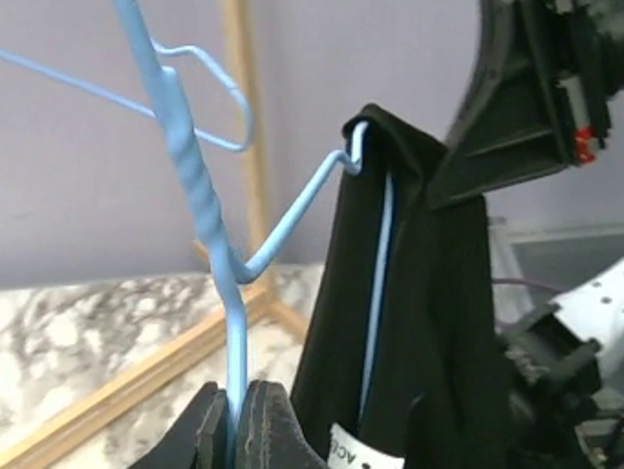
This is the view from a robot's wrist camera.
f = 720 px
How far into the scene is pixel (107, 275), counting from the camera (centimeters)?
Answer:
90.8
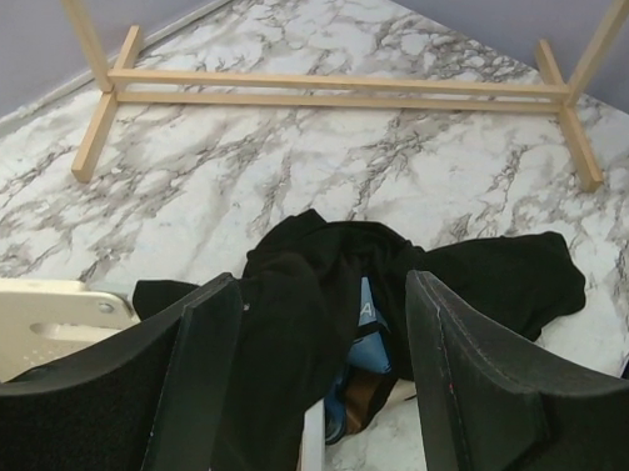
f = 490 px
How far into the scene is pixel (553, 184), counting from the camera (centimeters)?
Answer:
57.3
